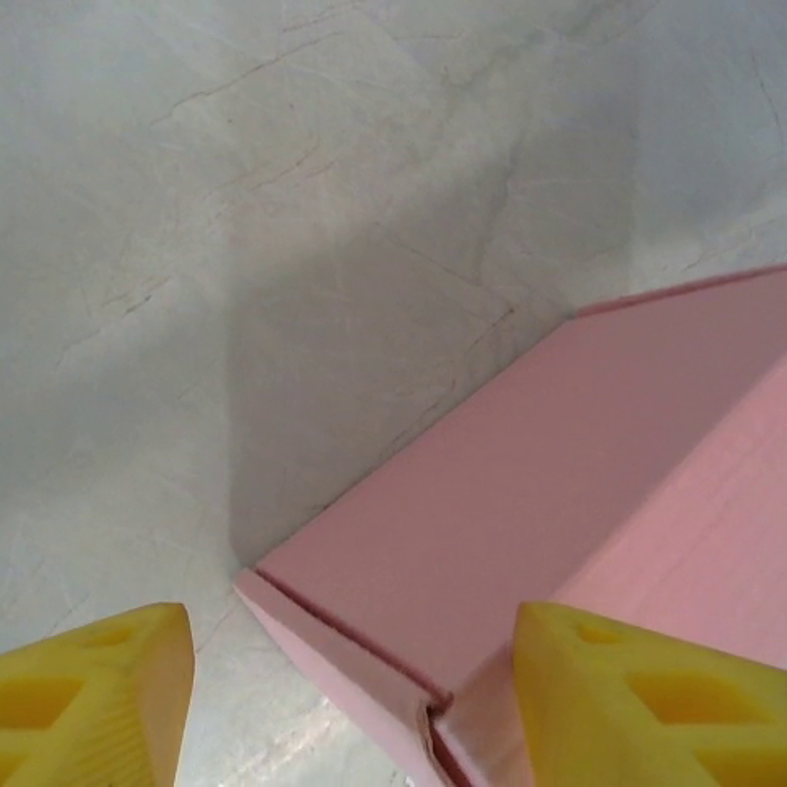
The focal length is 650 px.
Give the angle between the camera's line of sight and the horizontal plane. About 63 degrees.
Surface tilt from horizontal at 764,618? About 5 degrees.
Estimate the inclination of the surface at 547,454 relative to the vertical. About 4 degrees.
